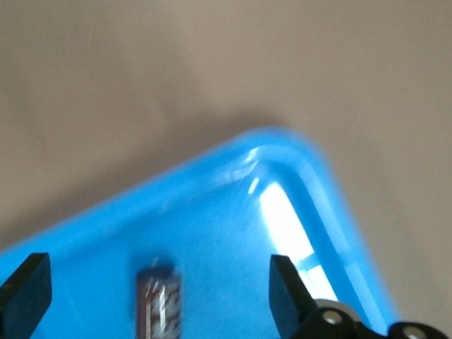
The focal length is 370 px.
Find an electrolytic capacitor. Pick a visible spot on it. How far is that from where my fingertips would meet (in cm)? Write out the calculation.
Where the fingertips would meet: at (160, 275), depth: about 16.4 cm
Electrolytic capacitor: at (158, 316), depth: about 22.8 cm
Forward = object depth - fingertip depth = 22.8 - 16.4 = 6.4 cm
Right of the fingertips: about -0.5 cm
Down from the fingertips: about 5.0 cm
Distance = sqrt(forward^2 + right^2 + down^2) = sqrt(6.4^2 + (-0.5)^2 + 5.0^2) = 8.1 cm
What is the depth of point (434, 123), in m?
0.24
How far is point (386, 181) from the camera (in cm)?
24.0
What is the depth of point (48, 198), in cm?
24.5
